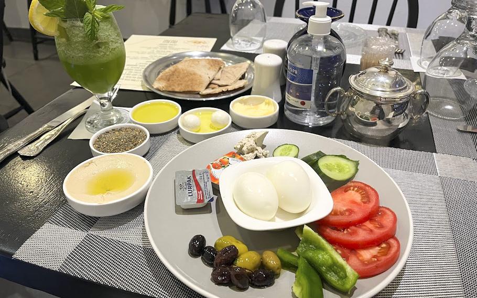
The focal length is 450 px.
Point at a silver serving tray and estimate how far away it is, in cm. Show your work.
Location: (179, 57)
Opposite edges: (142, 73), (252, 74)
Apparent span = sqrt((252 - 142)^2 + (74 - 73)^2) = 110 px
Physical span ≈ 19.3 cm
Distance from the camera = focal length * physical span / apparent span = 450 * 19.3 / 110 = 79.0 cm
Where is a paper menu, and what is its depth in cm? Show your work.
Location: (154, 52)
Opposite edges: (73, 85), (216, 39)
Apparent span = sqrt((216 - 73)^2 + (85 - 39)^2) = 150 px
Physical span ≈ 29.5 cm
Distance from the camera = focal length * physical span / apparent span = 450 * 29.5 / 150 = 88.5 cm
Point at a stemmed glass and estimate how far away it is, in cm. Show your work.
Location: (94, 65)
Opposite edges: (80, 19), (112, 124)
Apparent span = sqrt((112 - 80)^2 + (124 - 19)^2) = 110 px
Physical span ≈ 14.7 cm
Distance from the camera = focal length * physical span / apparent span = 450 * 14.7 / 110 = 60.1 cm
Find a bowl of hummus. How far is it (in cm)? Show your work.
Location: (108, 184)
Opposite edges: (65, 194), (152, 172)
Apparent span = sqrt((152 - 65)^2 + (194 - 172)^2) = 90 px
Physical span ≈ 10.2 cm
Distance from the camera = focal length * physical span / apparent span = 450 * 10.2 / 90 = 51.0 cm
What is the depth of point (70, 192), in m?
0.488
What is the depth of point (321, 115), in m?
0.644
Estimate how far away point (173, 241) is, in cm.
44.8
